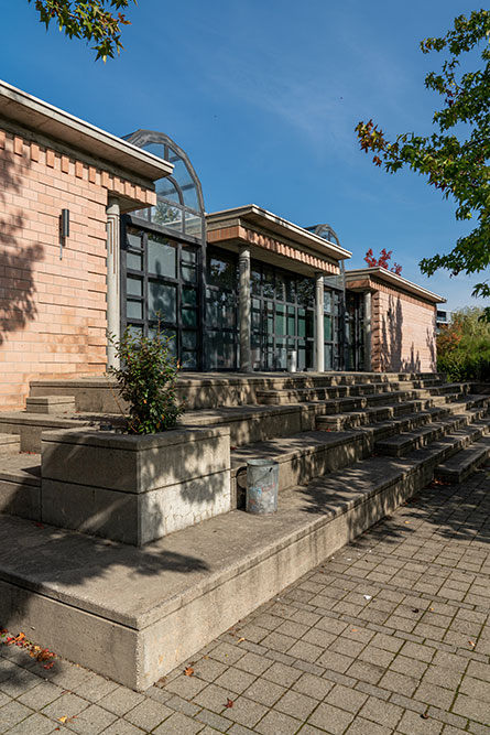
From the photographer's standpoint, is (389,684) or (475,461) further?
(475,461)

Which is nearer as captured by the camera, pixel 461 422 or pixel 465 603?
pixel 465 603

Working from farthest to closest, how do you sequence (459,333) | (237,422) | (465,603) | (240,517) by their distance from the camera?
(459,333)
(237,422)
(240,517)
(465,603)

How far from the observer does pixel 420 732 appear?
2.61 metres

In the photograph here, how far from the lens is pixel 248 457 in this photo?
5.89 metres

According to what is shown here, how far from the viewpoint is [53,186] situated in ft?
27.1

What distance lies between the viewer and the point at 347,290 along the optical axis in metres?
22.2

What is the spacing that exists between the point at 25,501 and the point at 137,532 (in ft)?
5.00

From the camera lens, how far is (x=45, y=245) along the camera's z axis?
8141mm

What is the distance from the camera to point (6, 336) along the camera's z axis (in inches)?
297

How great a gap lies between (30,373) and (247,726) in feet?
21.4

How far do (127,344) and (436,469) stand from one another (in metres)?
5.97

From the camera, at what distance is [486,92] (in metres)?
11.2

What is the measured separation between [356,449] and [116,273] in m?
5.57

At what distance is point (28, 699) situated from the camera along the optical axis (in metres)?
2.83

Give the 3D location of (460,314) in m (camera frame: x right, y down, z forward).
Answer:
(20.95, -5.13, 48.59)

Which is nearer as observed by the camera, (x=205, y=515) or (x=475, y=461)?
(x=205, y=515)

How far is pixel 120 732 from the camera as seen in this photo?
259 centimetres

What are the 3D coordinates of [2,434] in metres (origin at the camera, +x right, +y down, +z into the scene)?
(-3.24, 0.90, 6.70)

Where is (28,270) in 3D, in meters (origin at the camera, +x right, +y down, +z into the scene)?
(-3.41, -1.52, 7.86)

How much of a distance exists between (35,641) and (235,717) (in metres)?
1.50

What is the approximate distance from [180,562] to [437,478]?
6.22m

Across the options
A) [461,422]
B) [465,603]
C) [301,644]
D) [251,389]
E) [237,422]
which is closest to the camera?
[301,644]
